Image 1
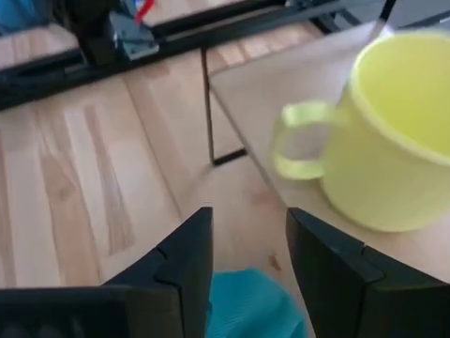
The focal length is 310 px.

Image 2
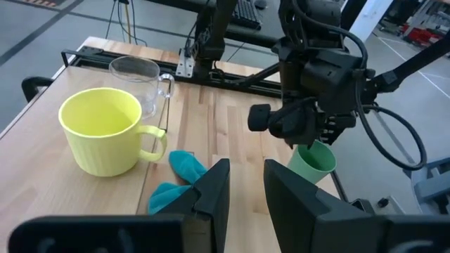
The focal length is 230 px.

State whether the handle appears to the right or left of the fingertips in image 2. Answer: left
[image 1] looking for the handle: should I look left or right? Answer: right
